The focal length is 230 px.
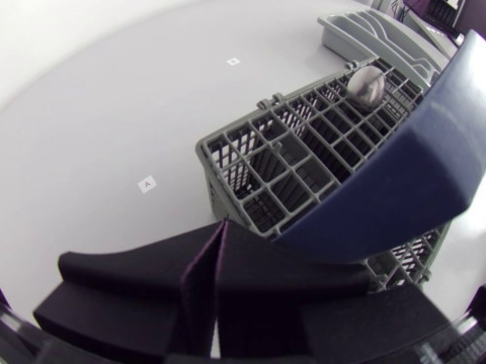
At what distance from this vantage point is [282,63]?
0.339 metres

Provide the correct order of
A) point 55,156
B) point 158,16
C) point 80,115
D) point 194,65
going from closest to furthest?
point 55,156 → point 80,115 → point 194,65 → point 158,16

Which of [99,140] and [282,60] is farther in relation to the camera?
[282,60]

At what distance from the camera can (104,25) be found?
34.2cm

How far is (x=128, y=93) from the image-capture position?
0.946ft

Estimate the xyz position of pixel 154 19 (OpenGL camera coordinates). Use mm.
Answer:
(-198, 359, -389)

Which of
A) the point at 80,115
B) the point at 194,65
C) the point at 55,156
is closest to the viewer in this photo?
the point at 55,156

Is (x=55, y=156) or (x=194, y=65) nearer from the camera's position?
(x=55, y=156)

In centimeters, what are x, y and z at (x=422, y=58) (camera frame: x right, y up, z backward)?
(43.0, 28.0, -36.2)

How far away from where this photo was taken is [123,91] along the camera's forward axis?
0.289 meters

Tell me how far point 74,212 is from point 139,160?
102 millimetres

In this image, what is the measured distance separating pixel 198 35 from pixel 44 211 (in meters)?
0.391

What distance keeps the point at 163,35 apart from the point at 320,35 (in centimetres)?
32.7

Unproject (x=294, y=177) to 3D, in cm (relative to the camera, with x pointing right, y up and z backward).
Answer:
(3.0, 0.2, -12.8)

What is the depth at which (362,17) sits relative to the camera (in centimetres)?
37.0

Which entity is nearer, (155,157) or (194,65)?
(155,157)

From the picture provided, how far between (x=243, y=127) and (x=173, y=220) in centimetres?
12.9

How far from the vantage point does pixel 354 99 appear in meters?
0.142

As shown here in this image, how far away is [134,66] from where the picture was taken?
31.5 cm

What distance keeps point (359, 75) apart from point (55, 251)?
0.343m

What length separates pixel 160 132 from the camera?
0.264 meters

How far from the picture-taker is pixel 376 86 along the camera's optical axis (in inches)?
5.16

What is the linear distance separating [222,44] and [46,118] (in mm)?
332
